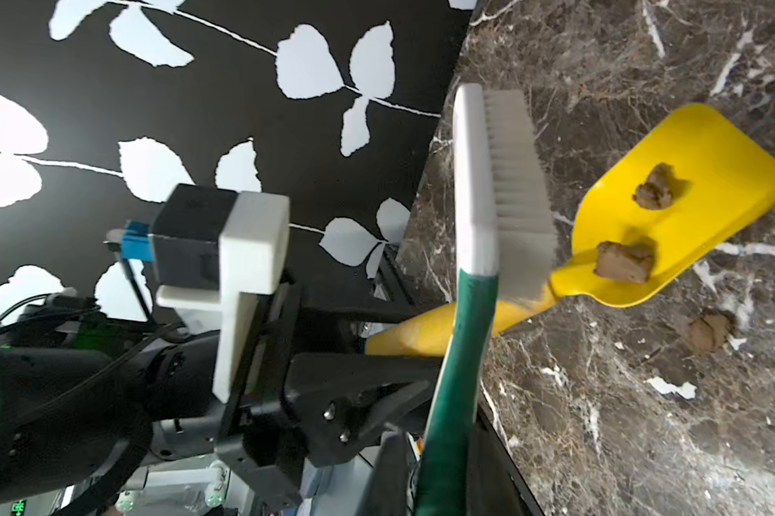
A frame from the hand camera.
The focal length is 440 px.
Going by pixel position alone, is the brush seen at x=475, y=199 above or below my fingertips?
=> above
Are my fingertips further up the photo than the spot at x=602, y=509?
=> yes
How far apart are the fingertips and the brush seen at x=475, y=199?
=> ~6.2 cm
